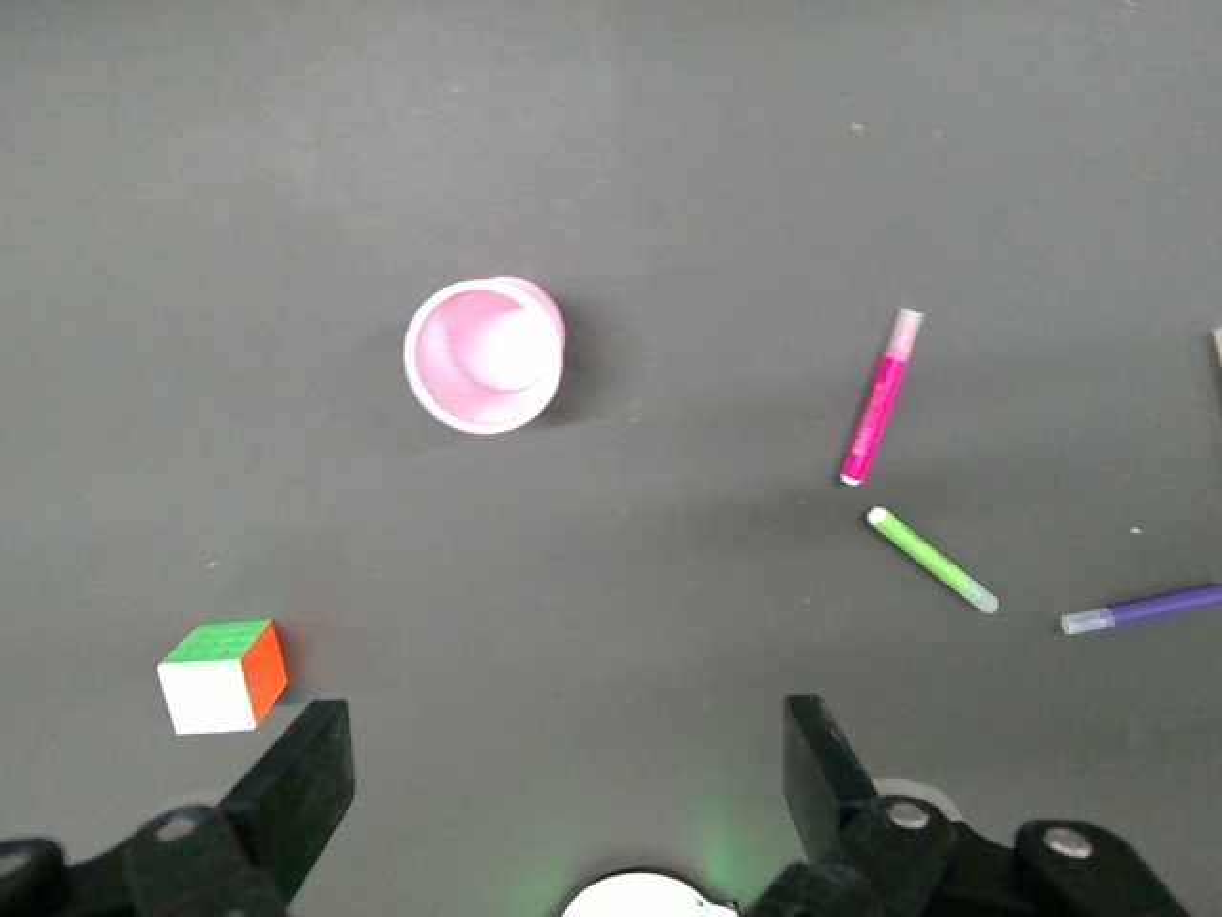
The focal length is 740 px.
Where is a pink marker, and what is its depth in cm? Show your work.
Position in the image: (871, 425)
Opposite edges: (850, 484), (913, 312)
Span in pixels = √((913 - 850)² + (484 - 312)²) = 183 px
Actual span ≈ 13.1 cm
Distance from the camera = focal length · actual span / span in pixels = 740 · 13.1 / 183 = 53.0 cm
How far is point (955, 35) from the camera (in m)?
0.468
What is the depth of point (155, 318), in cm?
51.4
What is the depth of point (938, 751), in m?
0.634
